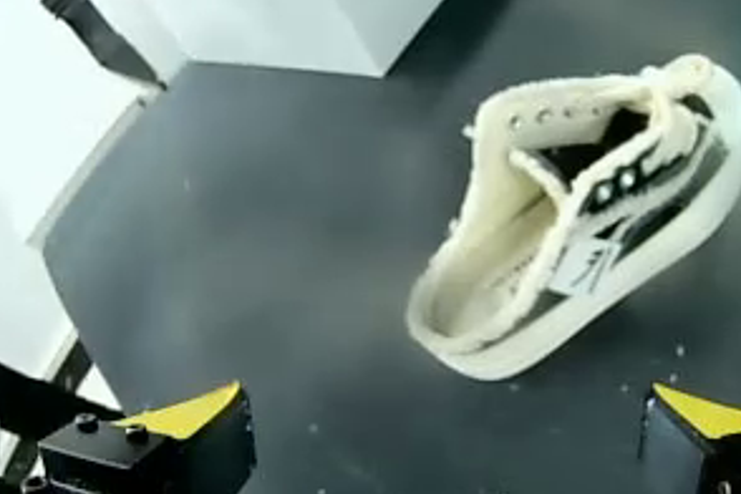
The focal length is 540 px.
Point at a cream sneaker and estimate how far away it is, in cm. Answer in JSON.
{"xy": [591, 210], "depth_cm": 25.4}
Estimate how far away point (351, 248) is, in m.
0.40
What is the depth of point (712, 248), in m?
0.30
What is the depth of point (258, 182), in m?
0.48
